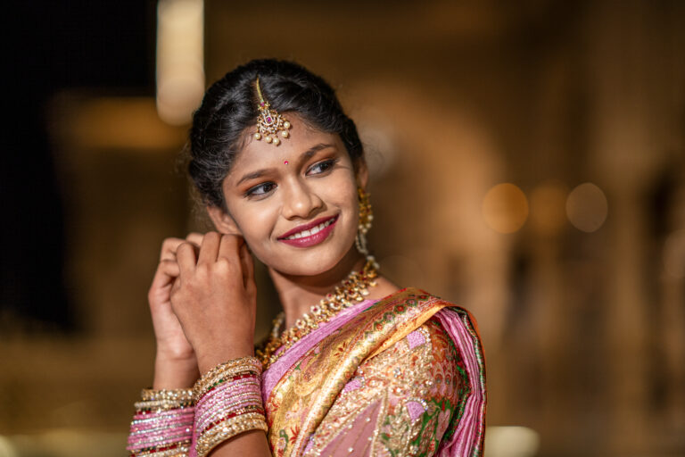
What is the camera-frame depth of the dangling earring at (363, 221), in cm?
161.0
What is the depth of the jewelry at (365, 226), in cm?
161.0
